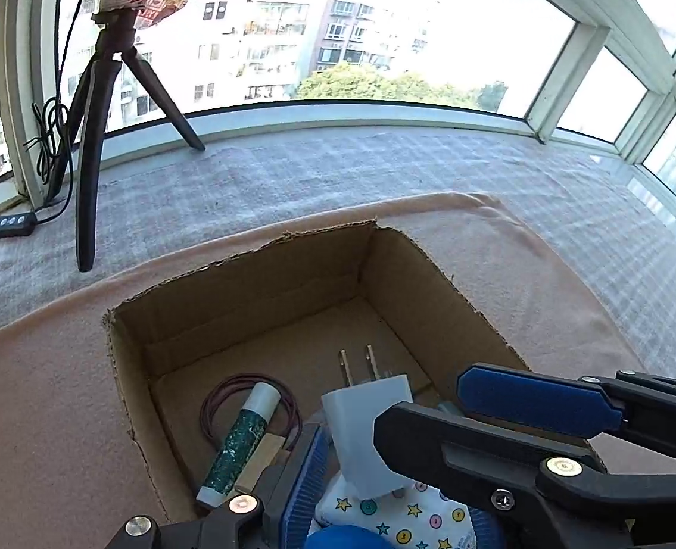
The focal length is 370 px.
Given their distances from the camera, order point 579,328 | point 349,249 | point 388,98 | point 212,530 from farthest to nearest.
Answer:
1. point 388,98
2. point 579,328
3. point 349,249
4. point 212,530

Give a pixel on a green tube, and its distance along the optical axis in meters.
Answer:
(239, 444), 0.151 meters

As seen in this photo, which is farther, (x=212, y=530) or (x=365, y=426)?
(x=365, y=426)

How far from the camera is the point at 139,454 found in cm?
10.6

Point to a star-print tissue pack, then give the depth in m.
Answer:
(420, 527), 0.127 m

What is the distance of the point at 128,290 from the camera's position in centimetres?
23.0

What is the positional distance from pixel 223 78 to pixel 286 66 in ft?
0.270

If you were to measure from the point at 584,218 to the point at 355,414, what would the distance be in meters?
0.542

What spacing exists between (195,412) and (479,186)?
41.5 cm

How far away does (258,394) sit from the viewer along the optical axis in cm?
17.4

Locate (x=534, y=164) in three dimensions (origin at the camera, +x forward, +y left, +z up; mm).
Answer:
(576, -343, 214)

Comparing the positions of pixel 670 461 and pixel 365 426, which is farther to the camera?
pixel 670 461

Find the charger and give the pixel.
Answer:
[367,432]

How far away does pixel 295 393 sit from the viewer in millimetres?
197

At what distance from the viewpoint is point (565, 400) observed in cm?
8.8

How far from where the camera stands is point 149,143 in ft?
1.164

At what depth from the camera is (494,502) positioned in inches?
2.22

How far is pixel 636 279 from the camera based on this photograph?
39.9cm

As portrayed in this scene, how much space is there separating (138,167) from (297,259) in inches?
10.39

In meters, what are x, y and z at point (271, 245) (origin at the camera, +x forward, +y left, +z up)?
(0.187, 0.034, 0.015)

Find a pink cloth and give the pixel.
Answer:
(33, 438)
